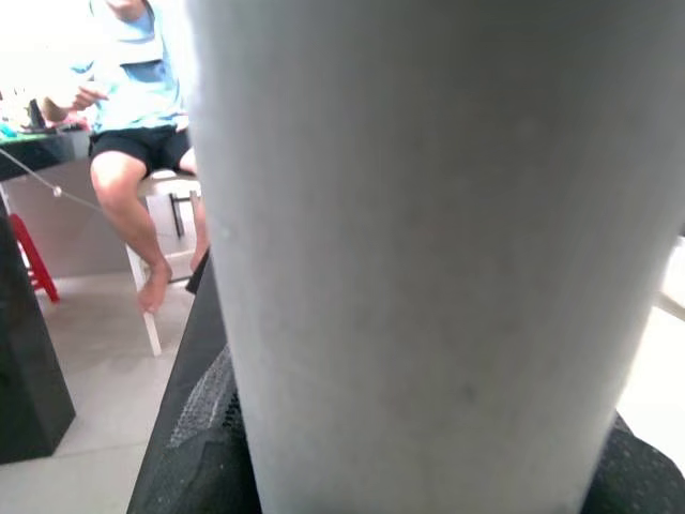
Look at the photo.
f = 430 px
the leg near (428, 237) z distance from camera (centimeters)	4.9
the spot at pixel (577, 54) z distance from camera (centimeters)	3.7
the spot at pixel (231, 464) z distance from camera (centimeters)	6.1
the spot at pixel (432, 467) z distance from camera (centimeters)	6.2
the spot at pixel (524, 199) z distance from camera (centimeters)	4.9
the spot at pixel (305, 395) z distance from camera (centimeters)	6.1
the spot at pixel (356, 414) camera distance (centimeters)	6.1
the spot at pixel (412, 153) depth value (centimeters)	4.8
